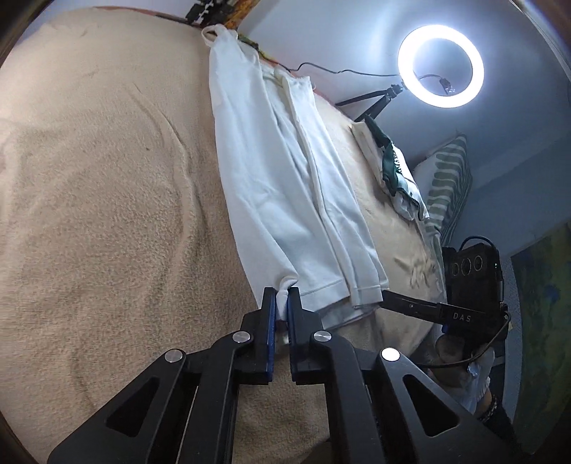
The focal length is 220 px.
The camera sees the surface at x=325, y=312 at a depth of 162 millimeters.
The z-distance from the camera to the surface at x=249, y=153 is 177 millimeters.
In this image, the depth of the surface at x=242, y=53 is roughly 247 millimeters.
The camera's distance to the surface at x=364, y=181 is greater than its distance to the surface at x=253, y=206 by 221 millimeters.
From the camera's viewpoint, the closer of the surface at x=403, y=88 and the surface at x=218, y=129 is the surface at x=218, y=129.
